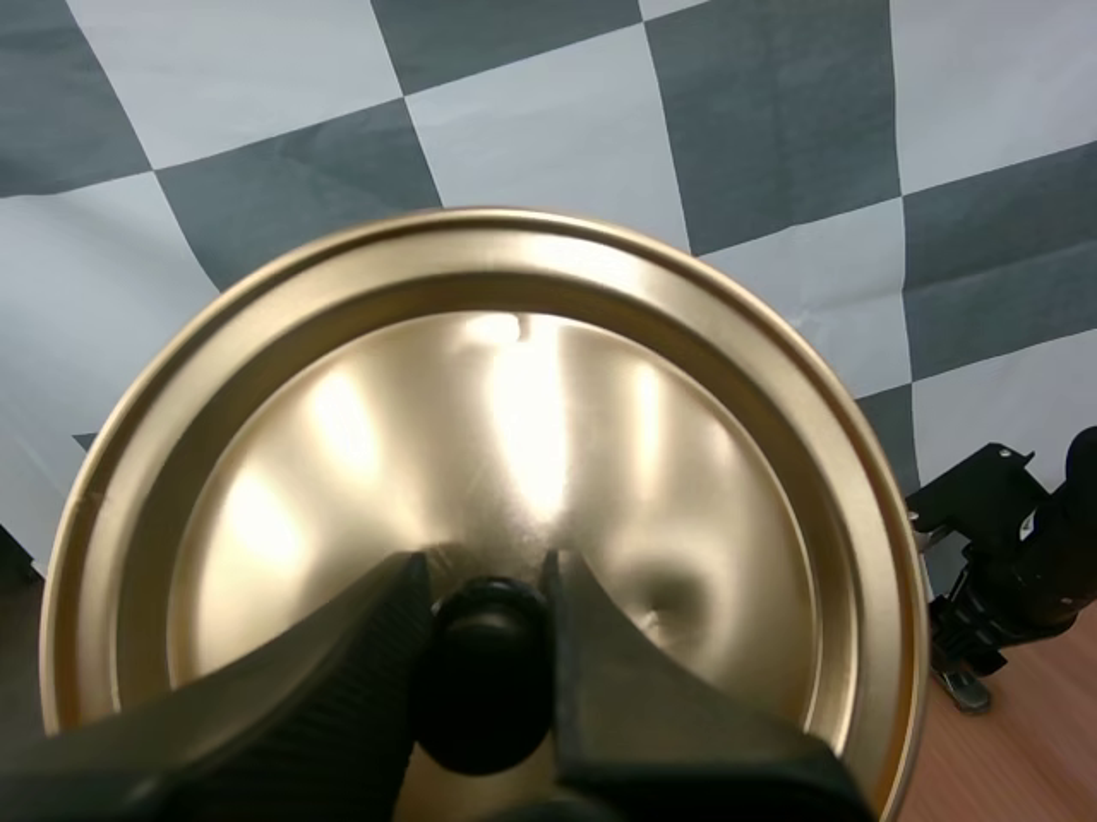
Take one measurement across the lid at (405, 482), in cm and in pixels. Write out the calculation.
Real span ≈ 16.8 cm
Endpoints: (93, 450), (908, 534)
Span in the image = √((908 − 93)² + (534 − 450)²) = 819 px
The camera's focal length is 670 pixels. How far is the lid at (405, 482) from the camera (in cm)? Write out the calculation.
Depth = focal length × real span ÷ span in the image = 670 × 16.8 ÷ 819 = 13.7 cm
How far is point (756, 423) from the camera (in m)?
0.145
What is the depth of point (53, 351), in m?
0.442
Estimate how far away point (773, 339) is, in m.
0.141
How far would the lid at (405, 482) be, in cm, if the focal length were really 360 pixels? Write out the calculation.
Depth = focal length × real span ÷ span in the image = 360 × 16.8 ÷ 819 = 7.4 cm
